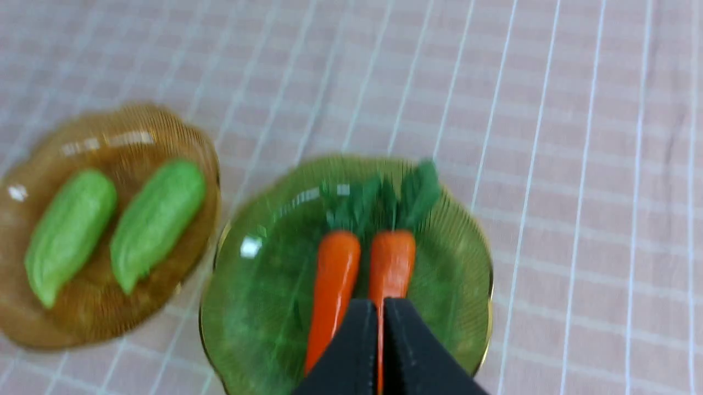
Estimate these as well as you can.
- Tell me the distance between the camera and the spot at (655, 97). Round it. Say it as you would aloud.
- fifteen inches
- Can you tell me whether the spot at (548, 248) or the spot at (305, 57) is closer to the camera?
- the spot at (548, 248)
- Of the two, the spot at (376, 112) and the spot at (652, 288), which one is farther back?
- the spot at (376, 112)
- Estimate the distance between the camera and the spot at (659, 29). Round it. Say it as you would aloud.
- sixteen inches
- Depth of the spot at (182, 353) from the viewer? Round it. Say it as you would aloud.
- thirteen inches
